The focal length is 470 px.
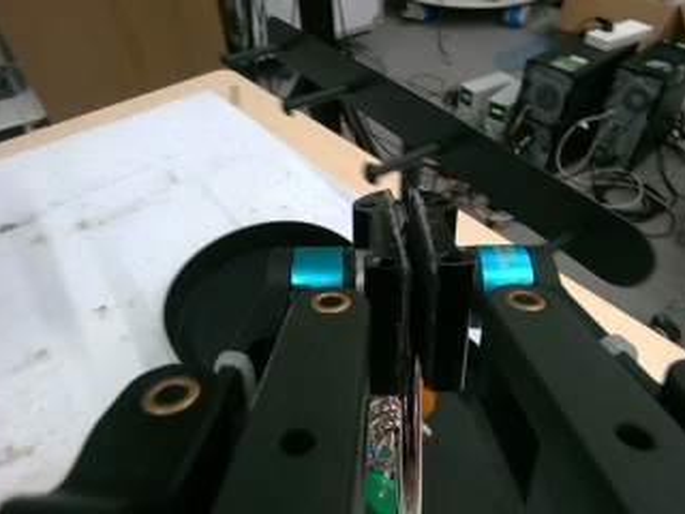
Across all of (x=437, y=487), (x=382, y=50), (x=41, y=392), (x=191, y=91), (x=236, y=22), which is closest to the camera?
(x=437, y=487)

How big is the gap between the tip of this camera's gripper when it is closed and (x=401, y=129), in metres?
0.12

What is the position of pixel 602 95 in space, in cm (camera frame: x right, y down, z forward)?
(81.4, -50.6, 141.0)

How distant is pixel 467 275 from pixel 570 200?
0.306 feet

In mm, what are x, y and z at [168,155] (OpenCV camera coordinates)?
(-197, -116, 536)

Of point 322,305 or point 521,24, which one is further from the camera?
point 521,24

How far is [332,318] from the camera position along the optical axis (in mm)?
72

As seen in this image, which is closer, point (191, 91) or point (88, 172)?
point (88, 172)

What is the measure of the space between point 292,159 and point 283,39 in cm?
24.7

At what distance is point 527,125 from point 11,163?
1384 mm

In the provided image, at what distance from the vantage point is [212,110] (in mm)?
606

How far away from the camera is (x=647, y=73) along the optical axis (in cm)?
129.1

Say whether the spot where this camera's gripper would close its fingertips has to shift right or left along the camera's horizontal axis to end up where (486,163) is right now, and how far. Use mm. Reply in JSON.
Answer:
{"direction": "right", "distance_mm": 42}

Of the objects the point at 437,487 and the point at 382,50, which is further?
the point at 382,50

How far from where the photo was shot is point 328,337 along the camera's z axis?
0.221 feet

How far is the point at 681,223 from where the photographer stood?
1.33 meters

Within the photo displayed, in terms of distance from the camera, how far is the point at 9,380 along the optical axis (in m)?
0.34

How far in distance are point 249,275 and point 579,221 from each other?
0.29 metres

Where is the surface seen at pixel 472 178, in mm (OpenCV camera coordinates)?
(53, -32, 187)

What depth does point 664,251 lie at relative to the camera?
4.119 feet

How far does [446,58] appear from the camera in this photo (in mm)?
2201

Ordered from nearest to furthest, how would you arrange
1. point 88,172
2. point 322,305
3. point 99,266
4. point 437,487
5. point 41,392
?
point 322,305 < point 437,487 < point 41,392 < point 99,266 < point 88,172

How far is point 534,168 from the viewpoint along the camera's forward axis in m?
0.16

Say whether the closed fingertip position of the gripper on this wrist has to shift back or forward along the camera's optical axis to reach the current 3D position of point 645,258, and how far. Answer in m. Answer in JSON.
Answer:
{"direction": "forward", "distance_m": 0.028}

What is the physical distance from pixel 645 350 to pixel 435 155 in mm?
256

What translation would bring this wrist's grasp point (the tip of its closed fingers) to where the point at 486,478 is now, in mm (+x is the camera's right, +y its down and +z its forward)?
(70, 123, 155)

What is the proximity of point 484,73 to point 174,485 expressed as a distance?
2.30m
